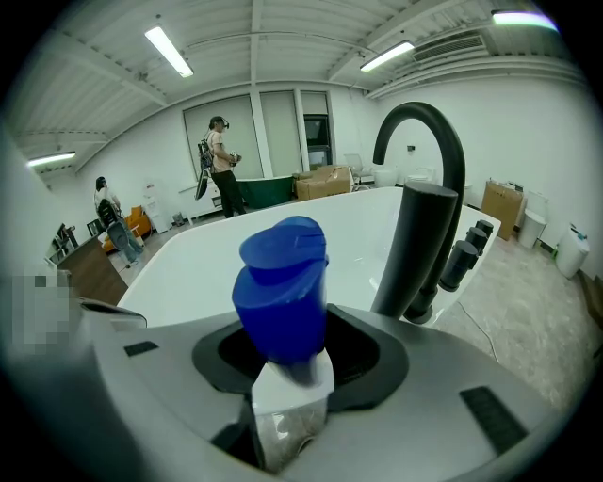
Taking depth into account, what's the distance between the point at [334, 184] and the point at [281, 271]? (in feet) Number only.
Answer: 7.4
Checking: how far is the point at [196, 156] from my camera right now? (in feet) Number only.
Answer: 8.2
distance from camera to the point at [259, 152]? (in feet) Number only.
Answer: 9.4
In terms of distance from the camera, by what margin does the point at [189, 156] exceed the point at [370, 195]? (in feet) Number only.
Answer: 5.0
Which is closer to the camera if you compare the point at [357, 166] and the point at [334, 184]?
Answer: point at [334, 184]
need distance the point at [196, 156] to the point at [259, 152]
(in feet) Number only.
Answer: 4.8
